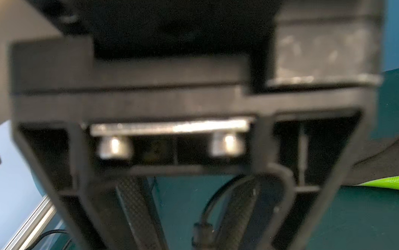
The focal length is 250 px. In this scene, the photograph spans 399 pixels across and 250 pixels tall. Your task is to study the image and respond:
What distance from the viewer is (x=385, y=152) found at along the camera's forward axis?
1.239 ft

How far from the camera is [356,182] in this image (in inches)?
14.15

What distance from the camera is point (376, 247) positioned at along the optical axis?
300 mm

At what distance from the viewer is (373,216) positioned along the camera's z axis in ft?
1.078

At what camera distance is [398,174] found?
0.342m

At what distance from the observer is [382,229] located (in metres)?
0.314

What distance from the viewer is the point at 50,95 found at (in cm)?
5.0

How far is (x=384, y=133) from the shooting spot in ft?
1.390
